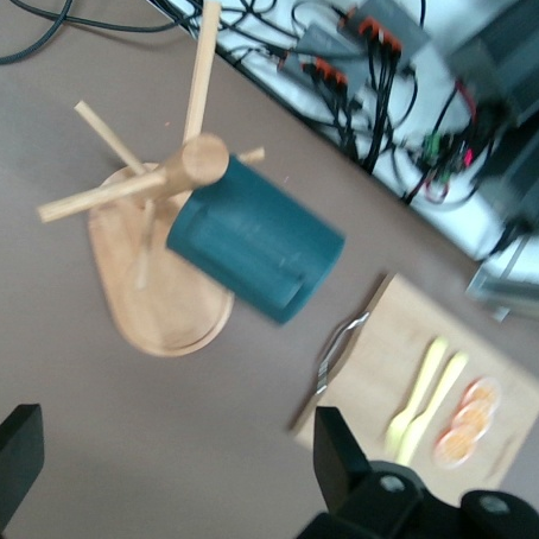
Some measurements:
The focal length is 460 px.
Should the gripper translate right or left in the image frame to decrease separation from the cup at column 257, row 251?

Right

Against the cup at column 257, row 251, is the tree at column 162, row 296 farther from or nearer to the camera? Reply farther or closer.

Farther

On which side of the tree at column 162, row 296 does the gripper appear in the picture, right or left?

Right

